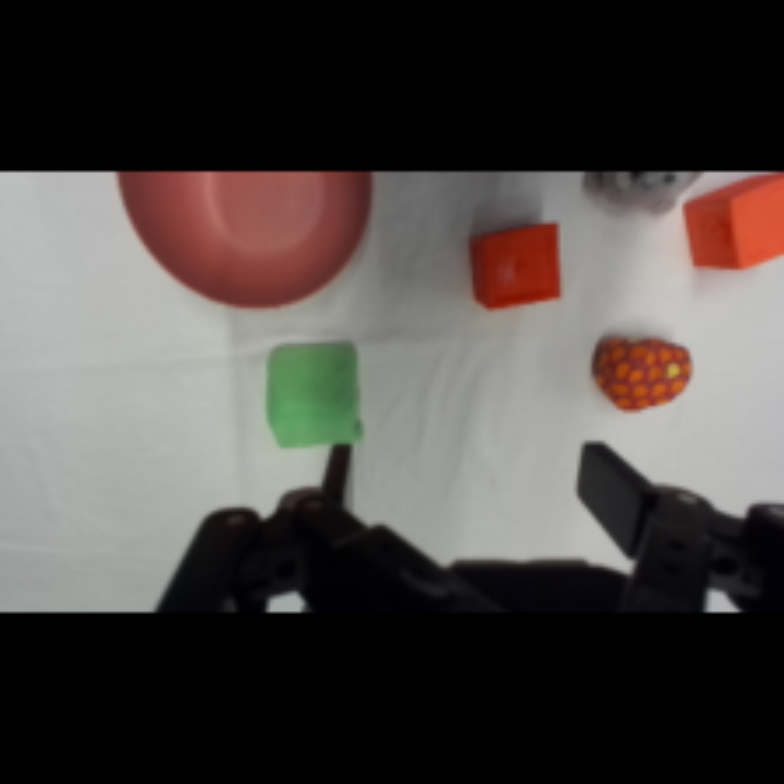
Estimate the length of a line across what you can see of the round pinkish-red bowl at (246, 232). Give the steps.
Physical size: about 15.5 cm
Endpoints: (141, 239), (358, 239)
Apparent size = 358 - 141 = 217 px
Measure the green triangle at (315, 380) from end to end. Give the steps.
Physical size: about 9.2 cm
Endpoints: (315, 344), (315, 446)
Apparent size = 446 - 344 = 102 px
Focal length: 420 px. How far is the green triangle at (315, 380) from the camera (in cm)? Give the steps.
Depth = focal length * physical size / apparent size = 420 * 9.2 / 102 = 37.9 cm
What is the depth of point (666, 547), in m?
0.084
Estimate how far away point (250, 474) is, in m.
0.430
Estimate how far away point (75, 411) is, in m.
0.405
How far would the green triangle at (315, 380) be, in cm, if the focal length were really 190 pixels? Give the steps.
Depth = focal length * physical size / apparent size = 190 * 9.2 / 102 = 17.1 cm
